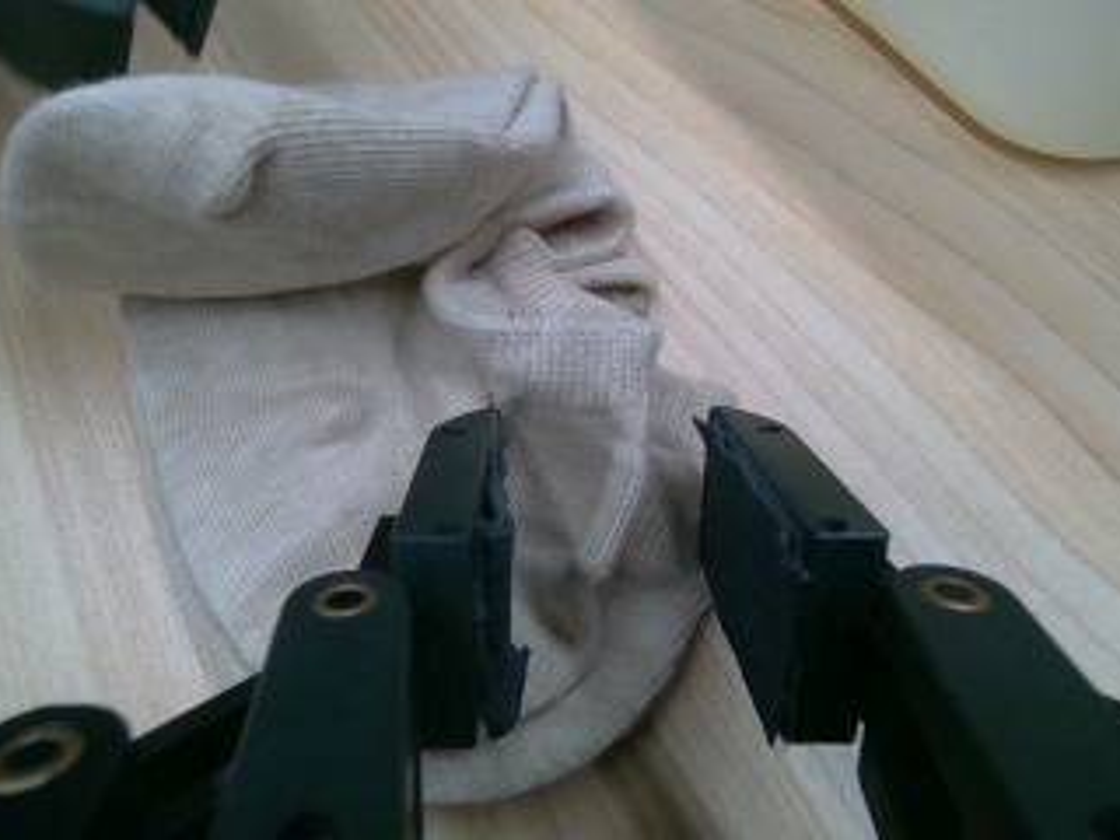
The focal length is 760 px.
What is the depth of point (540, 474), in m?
0.094
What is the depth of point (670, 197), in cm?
14.6
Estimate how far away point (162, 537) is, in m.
0.112
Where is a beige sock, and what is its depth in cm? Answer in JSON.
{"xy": [411, 204], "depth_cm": 9.5}
